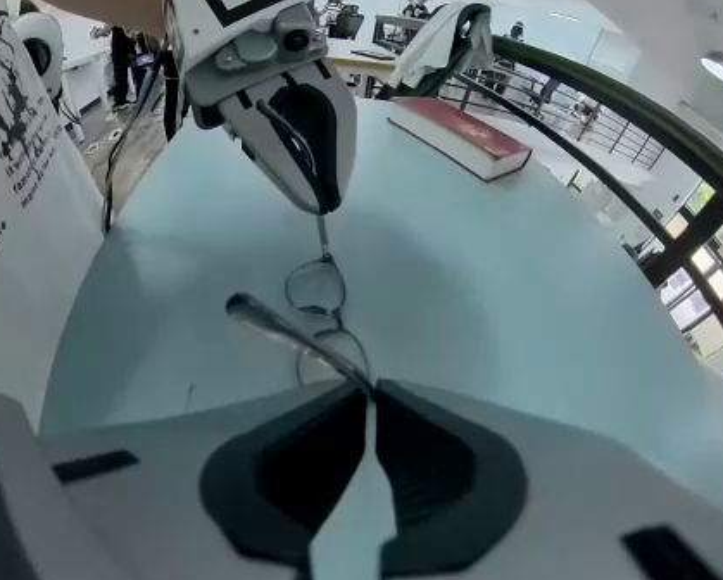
Input: Looking at this photo, what's the depth of the lenses at [313, 287]? (in inches) Just the number.
Output: 9.5
Input: The spot at [264, 185] further away than the spot at [584, 335]? (Y/N)
Output: Y
Input: what depth is the spot at [382, 225] at
(in inches) Just the number.
Output: 11.9
Input: How far is the spot at [216, 216] from me, looking through this camera? (in inches) Just the number.
Output: 10.7
Input: Estimate how far from the lens the spot at [271, 166] is. (in inches) Just the number.
Output: 6.4
Input: So how far away from us is the spot at [359, 304] in this picture? (in inches) Just the number.
Output: 9.4
Input: The spot at [187, 280] — depth? (in inches) Just the number.
Output: 8.8
